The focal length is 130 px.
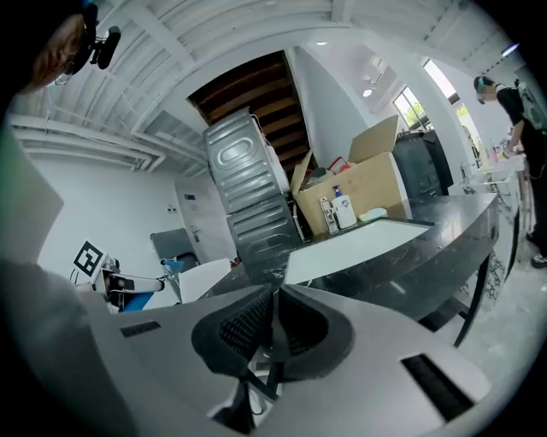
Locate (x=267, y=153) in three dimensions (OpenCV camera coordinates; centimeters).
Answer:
(-5.6, -53.7, 97.5)

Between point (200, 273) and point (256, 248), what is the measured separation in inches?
18.35

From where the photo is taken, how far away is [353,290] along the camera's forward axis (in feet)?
0.591

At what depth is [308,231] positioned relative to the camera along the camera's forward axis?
1011mm

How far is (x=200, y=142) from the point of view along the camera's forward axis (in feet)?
7.186

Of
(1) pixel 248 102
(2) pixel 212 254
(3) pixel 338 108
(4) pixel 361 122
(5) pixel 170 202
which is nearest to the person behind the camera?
(4) pixel 361 122

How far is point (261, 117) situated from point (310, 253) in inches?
79.69

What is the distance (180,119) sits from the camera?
1268 millimetres

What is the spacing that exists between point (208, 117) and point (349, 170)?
2027 mm

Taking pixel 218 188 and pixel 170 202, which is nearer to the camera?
pixel 218 188

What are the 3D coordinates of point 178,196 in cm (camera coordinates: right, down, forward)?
(-201.7, -47.7, 231.0)

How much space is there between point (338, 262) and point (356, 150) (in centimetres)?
106.8

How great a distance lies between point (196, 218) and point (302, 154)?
262.5 centimetres

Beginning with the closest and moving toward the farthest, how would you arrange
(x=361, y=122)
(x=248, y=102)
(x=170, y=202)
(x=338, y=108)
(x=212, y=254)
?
1. (x=361, y=122)
2. (x=338, y=108)
3. (x=248, y=102)
4. (x=170, y=202)
5. (x=212, y=254)

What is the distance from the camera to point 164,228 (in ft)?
5.974

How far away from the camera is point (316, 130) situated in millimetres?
1813

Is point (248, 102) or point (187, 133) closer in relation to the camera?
point (248, 102)

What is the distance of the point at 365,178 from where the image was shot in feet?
1.835

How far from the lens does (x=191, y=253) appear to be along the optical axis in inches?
77.42

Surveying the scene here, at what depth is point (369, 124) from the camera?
2.420 ft

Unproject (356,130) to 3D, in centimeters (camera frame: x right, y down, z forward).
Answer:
(73.5, -80.4, 90.6)

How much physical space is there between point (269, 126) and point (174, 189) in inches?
87.60

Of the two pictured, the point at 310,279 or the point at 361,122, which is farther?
the point at 361,122
